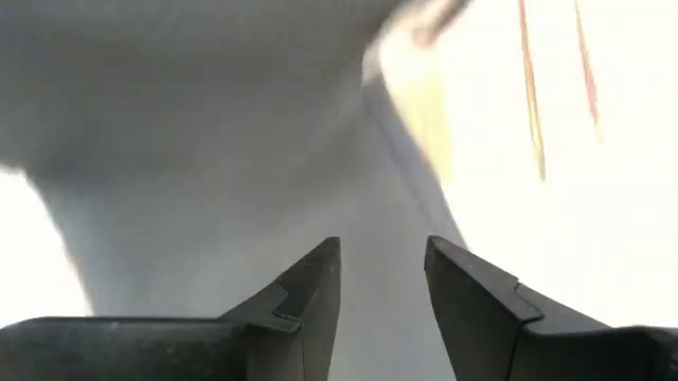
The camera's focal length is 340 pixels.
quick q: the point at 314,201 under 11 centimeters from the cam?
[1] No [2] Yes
[1]
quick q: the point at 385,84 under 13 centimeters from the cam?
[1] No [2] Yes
[1]
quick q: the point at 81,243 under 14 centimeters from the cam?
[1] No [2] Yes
[1]
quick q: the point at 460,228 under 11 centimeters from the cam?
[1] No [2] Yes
[1]
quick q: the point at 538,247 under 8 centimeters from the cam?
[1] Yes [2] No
[2]
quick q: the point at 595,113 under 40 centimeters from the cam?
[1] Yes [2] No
[1]
